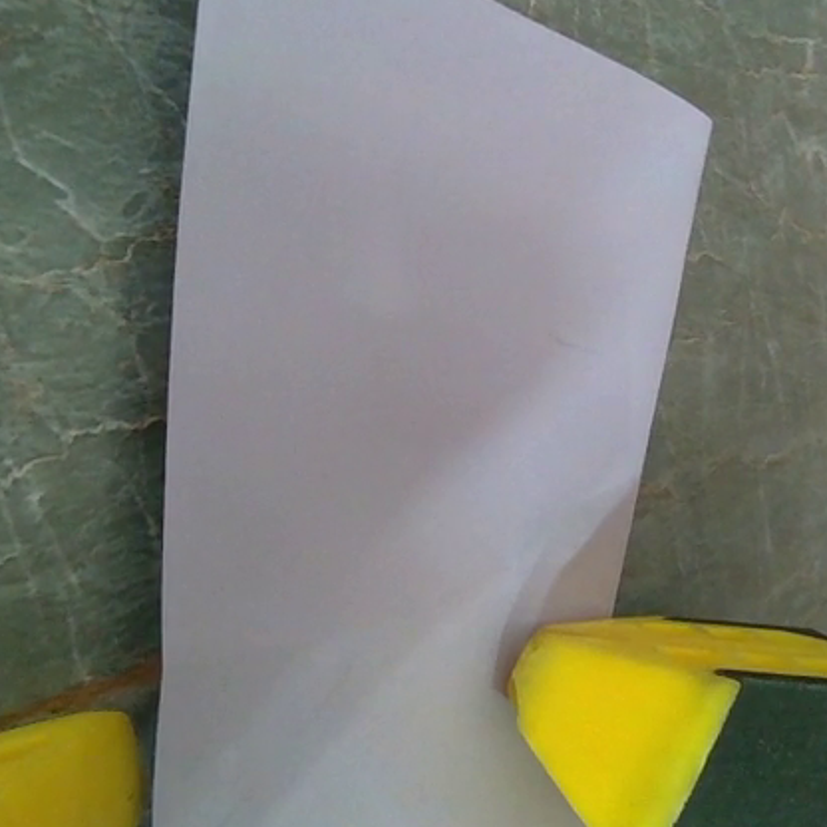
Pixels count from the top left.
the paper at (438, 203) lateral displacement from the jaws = left by 16 millimeters
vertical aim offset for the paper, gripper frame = up by 53 millimeters
